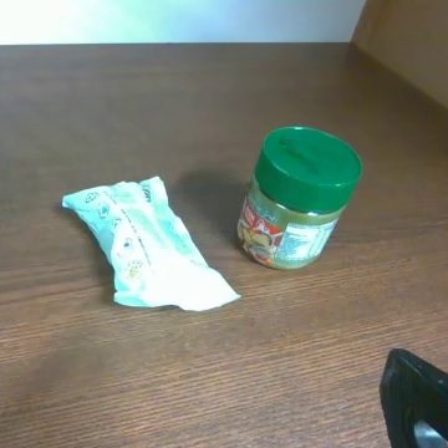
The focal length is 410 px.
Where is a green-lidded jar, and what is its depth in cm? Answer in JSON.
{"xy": [308, 172], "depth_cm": 25.0}
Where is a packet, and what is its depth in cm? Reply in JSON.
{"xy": [167, 275], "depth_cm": 25.3}
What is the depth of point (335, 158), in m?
0.262
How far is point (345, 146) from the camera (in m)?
0.271
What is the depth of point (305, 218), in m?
0.260
